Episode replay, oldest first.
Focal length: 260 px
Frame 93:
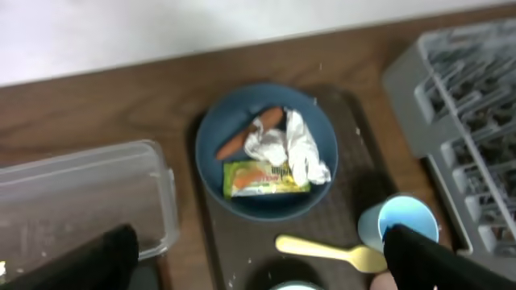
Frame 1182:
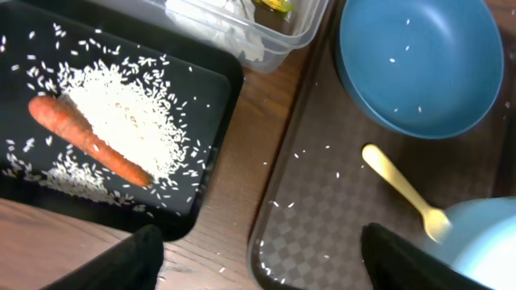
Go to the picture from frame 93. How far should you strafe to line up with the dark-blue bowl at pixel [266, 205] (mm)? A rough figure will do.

right by 10 millimetres

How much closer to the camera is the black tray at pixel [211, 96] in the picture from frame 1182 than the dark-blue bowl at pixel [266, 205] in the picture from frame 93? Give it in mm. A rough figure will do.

101 millimetres

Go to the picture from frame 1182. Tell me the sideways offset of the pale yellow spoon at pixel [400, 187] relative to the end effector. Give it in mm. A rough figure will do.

right by 167 millimetres

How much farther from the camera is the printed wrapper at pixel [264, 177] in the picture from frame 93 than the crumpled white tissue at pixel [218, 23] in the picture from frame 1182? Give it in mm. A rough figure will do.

158 millimetres

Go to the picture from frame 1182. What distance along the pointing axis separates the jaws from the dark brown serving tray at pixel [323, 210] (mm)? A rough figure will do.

163 millimetres

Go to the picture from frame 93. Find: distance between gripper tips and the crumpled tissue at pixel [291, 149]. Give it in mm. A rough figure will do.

276 millimetres

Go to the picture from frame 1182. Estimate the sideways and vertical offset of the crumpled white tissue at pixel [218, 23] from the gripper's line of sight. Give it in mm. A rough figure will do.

left by 35 millimetres and up by 67 millimetres

